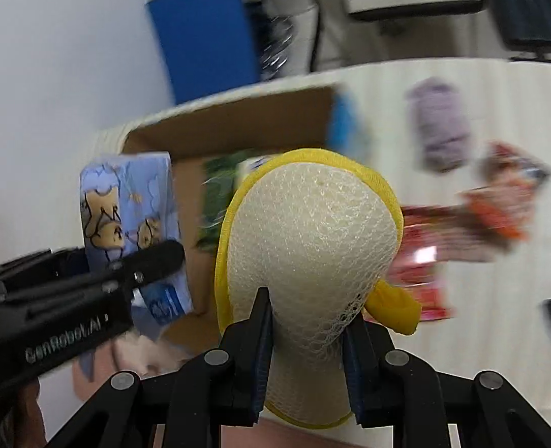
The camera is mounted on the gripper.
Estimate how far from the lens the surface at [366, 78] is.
34.5cm
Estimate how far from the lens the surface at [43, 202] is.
59.4cm
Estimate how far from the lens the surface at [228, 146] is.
41.8cm
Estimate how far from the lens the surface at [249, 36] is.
73.3cm
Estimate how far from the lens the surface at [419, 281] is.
26.1cm
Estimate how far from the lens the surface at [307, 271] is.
10.3cm
